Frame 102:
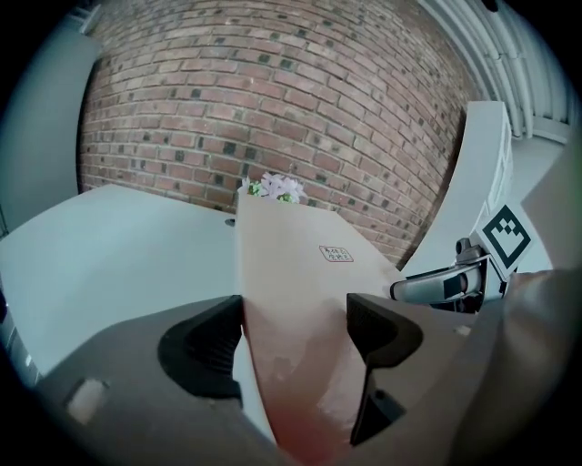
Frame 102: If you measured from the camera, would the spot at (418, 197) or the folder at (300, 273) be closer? folder at (300, 273)
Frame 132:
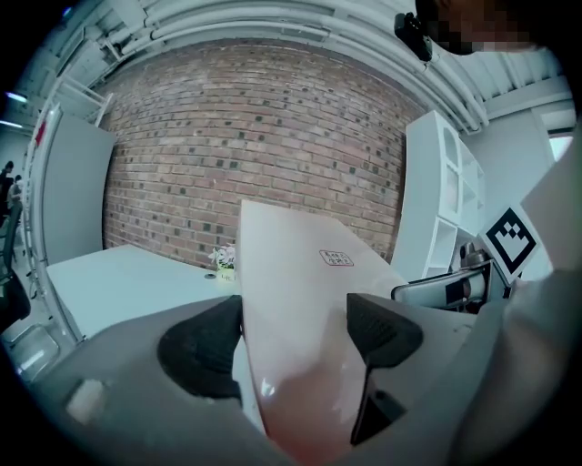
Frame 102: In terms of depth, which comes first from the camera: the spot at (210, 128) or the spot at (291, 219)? spot at (291, 219)
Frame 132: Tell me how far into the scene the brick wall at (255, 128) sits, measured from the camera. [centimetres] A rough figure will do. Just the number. 63
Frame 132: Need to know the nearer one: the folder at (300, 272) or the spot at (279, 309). spot at (279, 309)
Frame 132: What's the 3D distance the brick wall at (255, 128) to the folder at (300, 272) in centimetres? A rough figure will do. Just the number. 82
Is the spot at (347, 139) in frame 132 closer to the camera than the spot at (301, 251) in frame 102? no
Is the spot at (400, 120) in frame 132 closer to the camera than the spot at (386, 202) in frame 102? no
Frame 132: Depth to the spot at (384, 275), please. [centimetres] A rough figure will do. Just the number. 13
